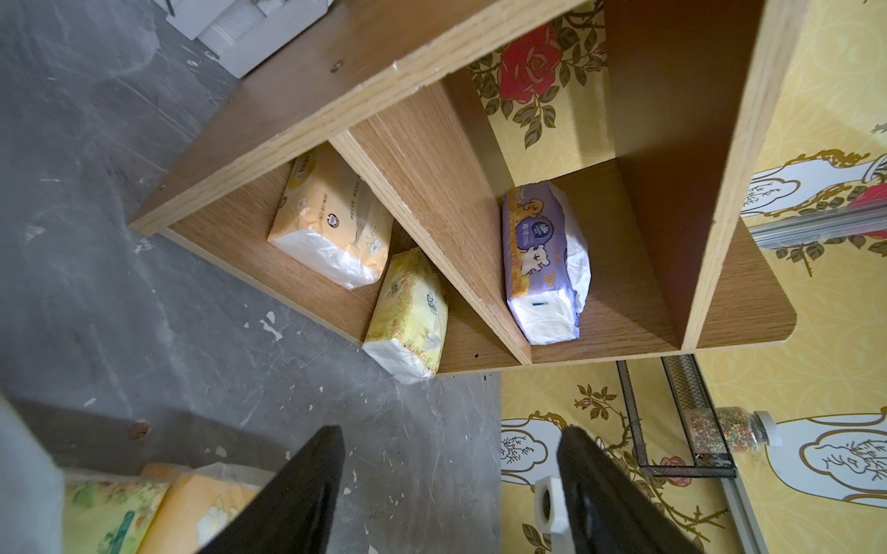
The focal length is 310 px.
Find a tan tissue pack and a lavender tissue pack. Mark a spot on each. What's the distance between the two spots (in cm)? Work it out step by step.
Tan tissue pack: pixel (331, 227), depth ≈ 25.2 cm
Lavender tissue pack: pixel (543, 241), depth ≈ 29.5 cm
Difference in the image plane ≈ 18.6 cm
Depth difference = 29.5 - 25.2 = 4.3 cm
Straight-line distance = √(difference in the image plane² + depth difference²) = √(18.6² + 4.3²) = 19.1 cm
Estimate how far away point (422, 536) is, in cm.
38.5
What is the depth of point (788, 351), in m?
0.60
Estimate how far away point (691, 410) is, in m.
0.53
